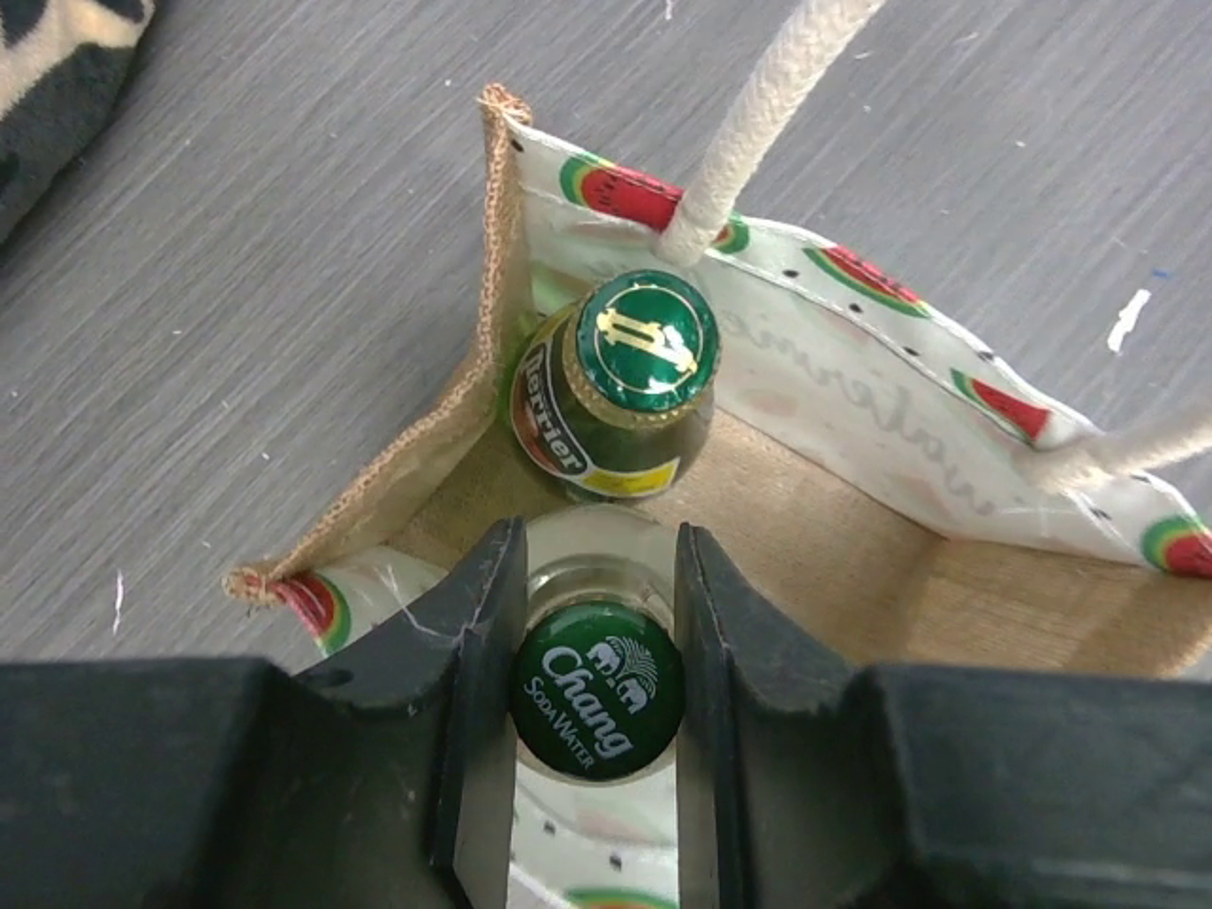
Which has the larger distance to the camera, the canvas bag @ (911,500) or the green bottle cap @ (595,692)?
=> That's the canvas bag.
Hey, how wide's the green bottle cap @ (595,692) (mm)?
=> It's about 26 mm across.
